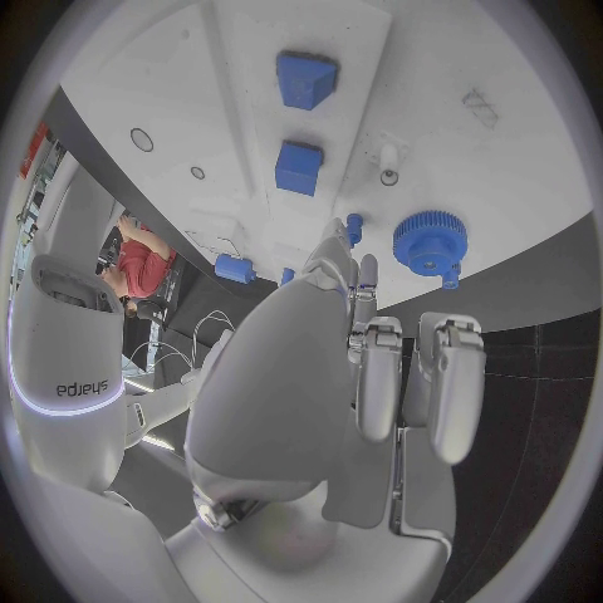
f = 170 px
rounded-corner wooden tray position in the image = No rounded-corner wooden tray in this image
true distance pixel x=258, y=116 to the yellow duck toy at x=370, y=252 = Yellow duck toy not found
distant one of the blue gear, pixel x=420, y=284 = Pixel x=420, y=284
